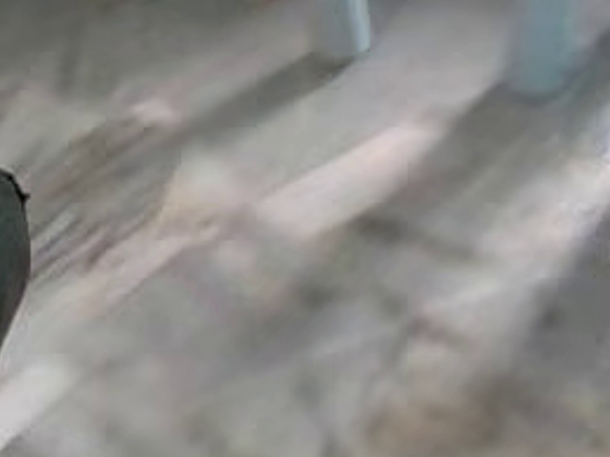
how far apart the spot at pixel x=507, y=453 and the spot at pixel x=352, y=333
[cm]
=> 21.4 cm
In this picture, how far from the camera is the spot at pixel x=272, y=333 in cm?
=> 109.6 cm
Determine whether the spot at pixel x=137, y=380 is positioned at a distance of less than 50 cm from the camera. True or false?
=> False
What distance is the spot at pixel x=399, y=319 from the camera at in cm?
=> 108.3 cm
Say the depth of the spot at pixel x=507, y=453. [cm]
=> 95.8 cm
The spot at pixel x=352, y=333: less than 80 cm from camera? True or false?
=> False
